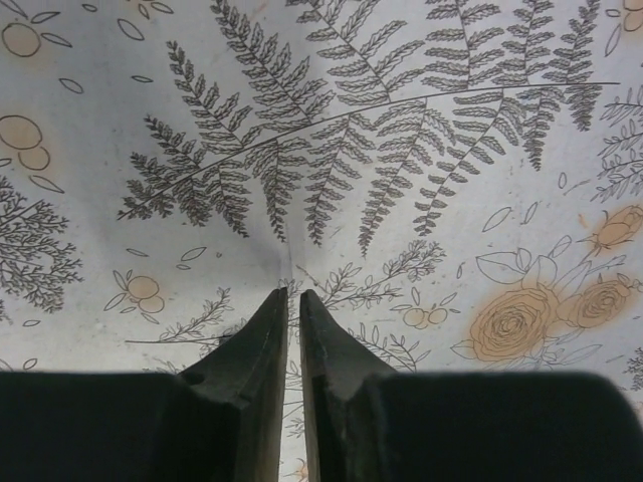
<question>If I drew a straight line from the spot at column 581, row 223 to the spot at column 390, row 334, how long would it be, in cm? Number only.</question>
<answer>8.5</answer>
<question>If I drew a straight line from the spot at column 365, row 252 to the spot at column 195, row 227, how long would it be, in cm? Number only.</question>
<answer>6.0</answer>
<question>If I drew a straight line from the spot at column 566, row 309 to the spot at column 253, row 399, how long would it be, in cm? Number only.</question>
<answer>17.5</answer>
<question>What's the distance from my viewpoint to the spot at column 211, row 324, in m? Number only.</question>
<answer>0.160</answer>
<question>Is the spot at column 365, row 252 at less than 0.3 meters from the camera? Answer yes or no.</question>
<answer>Yes</answer>
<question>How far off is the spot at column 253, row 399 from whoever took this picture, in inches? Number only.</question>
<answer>2.6</answer>
